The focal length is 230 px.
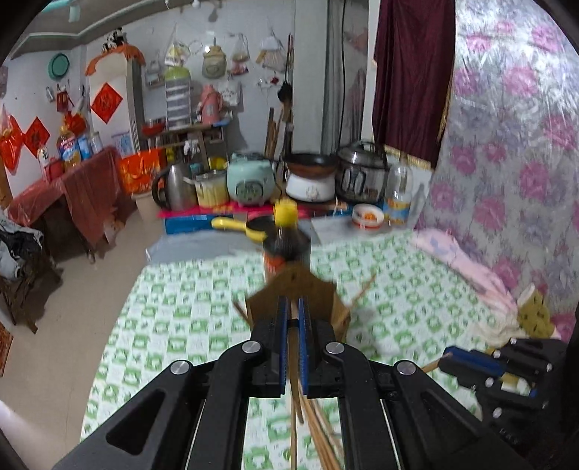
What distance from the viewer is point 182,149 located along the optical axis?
1828 mm

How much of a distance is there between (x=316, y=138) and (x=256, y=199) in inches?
60.98

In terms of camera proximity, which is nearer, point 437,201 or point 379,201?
point 437,201

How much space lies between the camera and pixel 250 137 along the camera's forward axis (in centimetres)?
228.5

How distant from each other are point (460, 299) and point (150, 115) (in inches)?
110.91

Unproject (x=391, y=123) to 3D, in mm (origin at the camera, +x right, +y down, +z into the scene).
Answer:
(491, -545, 940)

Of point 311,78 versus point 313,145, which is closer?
point 311,78

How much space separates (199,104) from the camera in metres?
1.805

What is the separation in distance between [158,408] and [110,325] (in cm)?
139.2

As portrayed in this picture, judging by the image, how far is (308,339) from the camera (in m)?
0.083

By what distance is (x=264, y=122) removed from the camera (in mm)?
2214

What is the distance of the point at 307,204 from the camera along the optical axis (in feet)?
3.249

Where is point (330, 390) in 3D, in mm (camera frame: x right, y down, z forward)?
(14, 52, 64)

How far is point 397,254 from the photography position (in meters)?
0.668

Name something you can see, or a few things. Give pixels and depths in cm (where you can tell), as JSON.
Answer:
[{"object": "dark sauce bottle", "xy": [287, 245], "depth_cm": 32.5}, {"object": "wooden chopstick", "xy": [293, 409]}, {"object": "small bowl", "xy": [368, 215], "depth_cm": 80.6}]

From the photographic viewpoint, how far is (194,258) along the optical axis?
674 mm

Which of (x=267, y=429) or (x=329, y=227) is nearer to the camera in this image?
(x=267, y=429)

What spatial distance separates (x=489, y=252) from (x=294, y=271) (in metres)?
0.636
